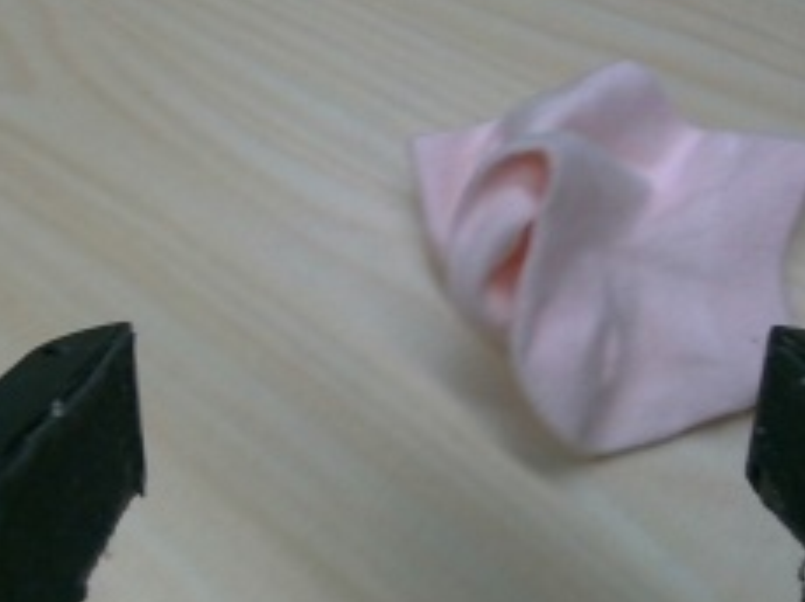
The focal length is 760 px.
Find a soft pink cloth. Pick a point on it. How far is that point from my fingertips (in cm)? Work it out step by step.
Where the fingertips would meet: pixel (436, 358), depth ≈ 11.2 cm
Soft pink cloth: pixel (610, 215), depth ≈ 18.9 cm
Forward = object depth − fingertip depth = 18.9 − 11.2 = 7.7 cm
Right of the fingertips ≈ 4.9 cm
Down from the fingertips ≈ -3.1 cm
Distance = √(forward² + right² + down²) = √(7.7² + 4.9² + (-3.1)²) = 9.6 cm
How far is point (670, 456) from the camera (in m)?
0.17
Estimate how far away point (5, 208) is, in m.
0.23
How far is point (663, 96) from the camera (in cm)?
19.1
